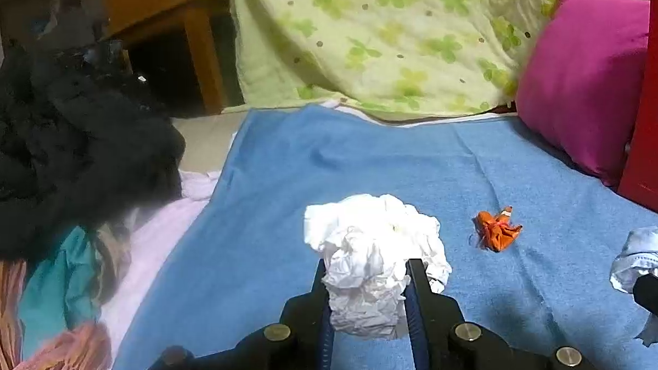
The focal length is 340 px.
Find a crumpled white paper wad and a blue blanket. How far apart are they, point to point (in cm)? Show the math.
Crumpled white paper wad: pixel (375, 245), depth ~ 10.3 cm
Blue blanket: pixel (422, 162), depth ~ 61.9 cm
Offset across the image ~ 11.8 cm
Depth offset = 61.9 - 10.3 = 51.6 cm
Total distance = sqrt(offset across the image**2 + depth offset**2) = sqrt(11.8**2 + 51.6**2) = 52.9 cm
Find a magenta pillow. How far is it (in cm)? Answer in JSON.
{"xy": [581, 80], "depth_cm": 47.8}
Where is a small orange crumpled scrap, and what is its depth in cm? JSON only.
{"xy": [495, 228], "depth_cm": 39.1}
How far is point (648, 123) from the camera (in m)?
0.343
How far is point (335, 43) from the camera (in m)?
0.910
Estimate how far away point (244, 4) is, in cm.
94.3
